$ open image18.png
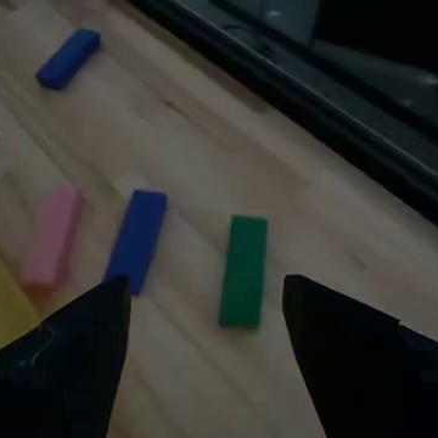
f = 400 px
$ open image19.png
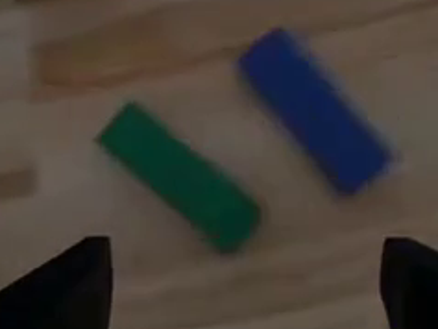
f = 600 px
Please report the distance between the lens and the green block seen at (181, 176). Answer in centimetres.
25.4
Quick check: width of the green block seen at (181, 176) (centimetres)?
2.5
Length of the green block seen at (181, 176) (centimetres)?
7.9
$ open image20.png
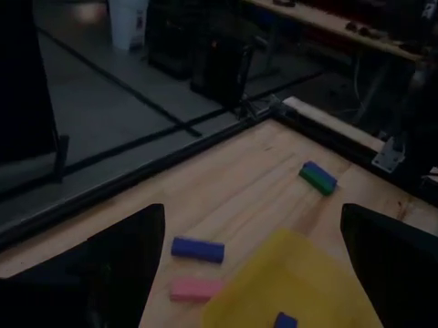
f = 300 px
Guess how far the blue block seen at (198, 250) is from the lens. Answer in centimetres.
42.9
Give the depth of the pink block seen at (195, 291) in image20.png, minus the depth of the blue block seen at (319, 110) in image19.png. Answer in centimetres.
13.0
